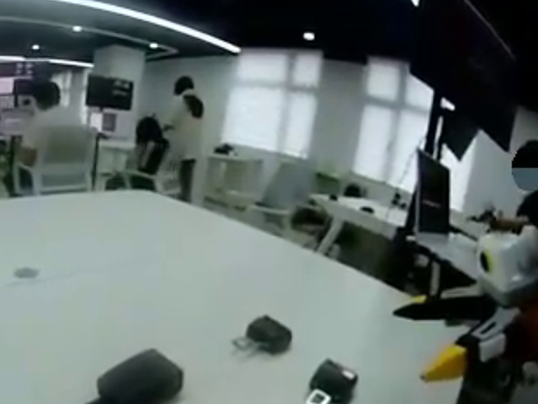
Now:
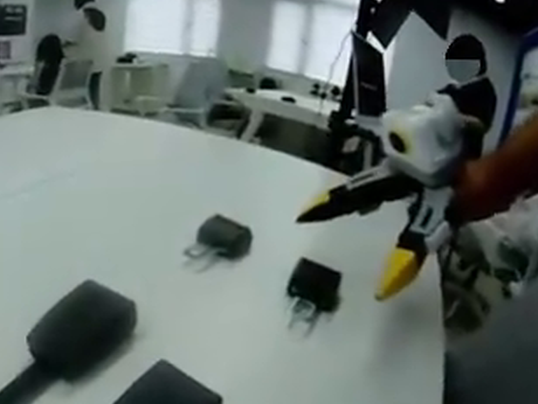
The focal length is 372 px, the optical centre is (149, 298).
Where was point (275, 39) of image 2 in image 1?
[362, 144]
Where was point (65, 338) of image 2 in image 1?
[126, 386]
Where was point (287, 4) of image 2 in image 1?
[376, 108]
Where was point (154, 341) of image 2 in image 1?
[193, 402]
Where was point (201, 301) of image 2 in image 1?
[237, 381]
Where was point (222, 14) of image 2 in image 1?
[316, 115]
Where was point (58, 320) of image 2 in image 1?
[123, 373]
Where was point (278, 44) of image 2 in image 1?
[365, 149]
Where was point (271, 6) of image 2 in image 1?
[361, 109]
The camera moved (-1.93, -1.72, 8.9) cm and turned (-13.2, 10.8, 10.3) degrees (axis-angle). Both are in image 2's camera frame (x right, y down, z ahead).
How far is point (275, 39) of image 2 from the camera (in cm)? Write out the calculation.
In image 1: (362, 144)
Lens distortion: too large to triangulate
Depth by eye ≈ 337.6 cm
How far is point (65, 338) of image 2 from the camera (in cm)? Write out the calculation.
In image 1: (126, 386)
Lens distortion: small
Corrected for the turn = (126, 386) rotated by (13.2, -10.8, -10.3) degrees = (64, 309)
Shift in y = 309 - 338 = -29 px
Pixels from centre = 309 - 298 = 11 px
Depth = (focal length · move down - pixels from centre · move ahead) / shift = (372 · (-1.72) - 11 · 8.9) / (-29) = (-639.84 - 97.9) / (-29) = -737.74 / (-29) = 25.4 cm
